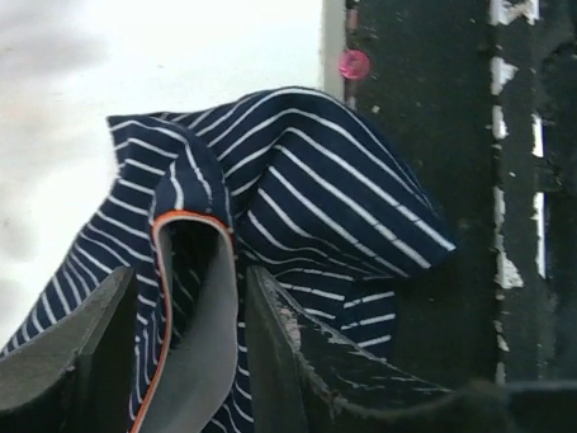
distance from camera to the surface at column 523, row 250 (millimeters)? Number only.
140
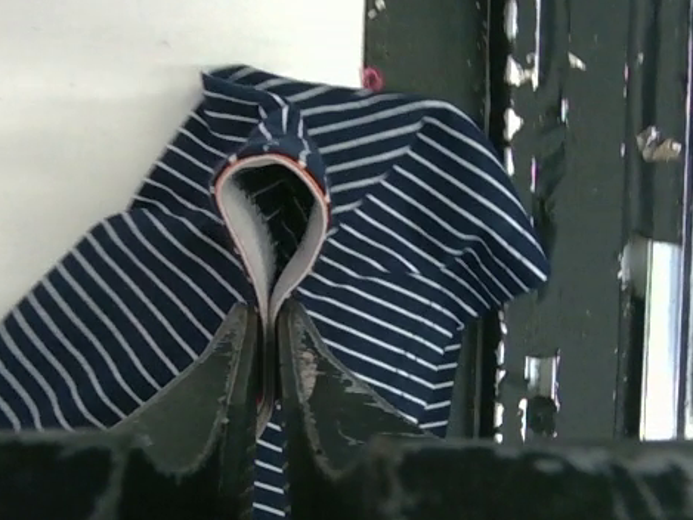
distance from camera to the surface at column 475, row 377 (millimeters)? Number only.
217
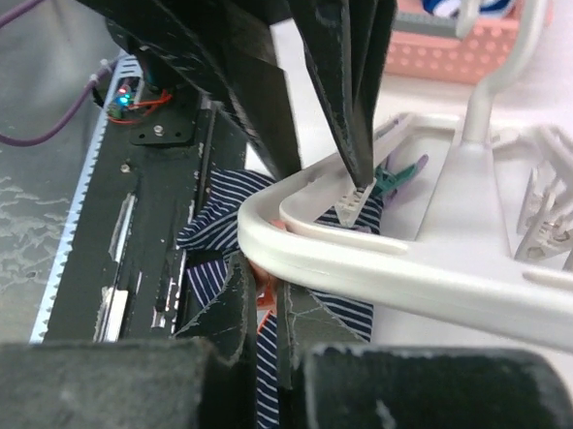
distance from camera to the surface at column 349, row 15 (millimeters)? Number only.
148
